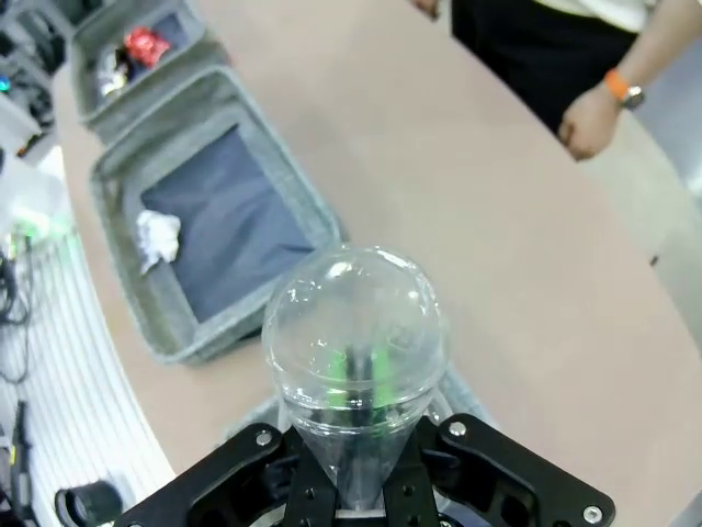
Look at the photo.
Give me the range from the camera to the paper wad at (156,237).
A. 42.5 centimetres
B. 86.4 centimetres
A
depth from camera for the red can at (145,45)
A. 100.7 centimetres
B. 390.6 centimetres
C. 198.3 centimetres
D. 51.1 centimetres
D
does pixel (9,315) exceed 30 centimetres in distance from the camera
A. Yes
B. No
A
Please tell me the depth of pixel (176,188) as seen from the camera.
A. 200.5 centimetres
B. 47.2 centimetres
C. 97.3 centimetres
D. 413.3 centimetres
B
